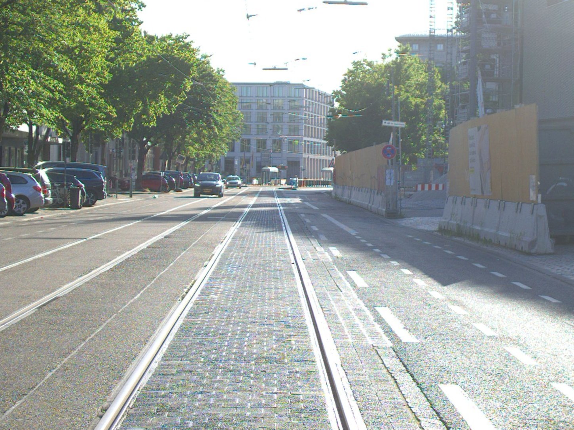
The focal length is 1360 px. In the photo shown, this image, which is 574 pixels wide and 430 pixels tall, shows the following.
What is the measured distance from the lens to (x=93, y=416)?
8.40 m

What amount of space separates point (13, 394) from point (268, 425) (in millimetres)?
1873

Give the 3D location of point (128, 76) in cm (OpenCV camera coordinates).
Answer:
(-749, -651, 6412)

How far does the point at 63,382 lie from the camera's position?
31.5 ft

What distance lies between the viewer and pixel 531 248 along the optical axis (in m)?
27.9

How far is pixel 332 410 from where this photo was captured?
8.78 meters

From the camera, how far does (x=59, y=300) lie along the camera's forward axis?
50.5 ft

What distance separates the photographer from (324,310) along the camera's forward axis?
591 inches

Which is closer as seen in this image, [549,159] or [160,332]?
[160,332]

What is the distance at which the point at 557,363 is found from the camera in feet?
37.3

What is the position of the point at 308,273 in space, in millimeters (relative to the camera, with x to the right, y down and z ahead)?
(329, 871, 20423)

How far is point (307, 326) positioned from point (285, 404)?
4.41 meters

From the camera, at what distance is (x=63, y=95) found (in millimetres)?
55097

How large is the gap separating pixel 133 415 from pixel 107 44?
158 feet

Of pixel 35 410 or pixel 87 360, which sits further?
pixel 87 360

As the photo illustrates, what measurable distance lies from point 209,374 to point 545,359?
318 cm

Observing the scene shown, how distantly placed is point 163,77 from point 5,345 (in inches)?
2196

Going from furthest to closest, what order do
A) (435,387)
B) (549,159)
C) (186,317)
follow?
(549,159), (186,317), (435,387)

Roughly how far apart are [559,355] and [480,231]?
76.7ft

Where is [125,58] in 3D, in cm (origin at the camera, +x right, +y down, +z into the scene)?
(-764, -737, 6432)

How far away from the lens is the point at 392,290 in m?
17.9

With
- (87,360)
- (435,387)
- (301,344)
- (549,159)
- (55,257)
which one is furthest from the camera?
(549,159)

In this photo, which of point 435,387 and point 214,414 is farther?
point 435,387
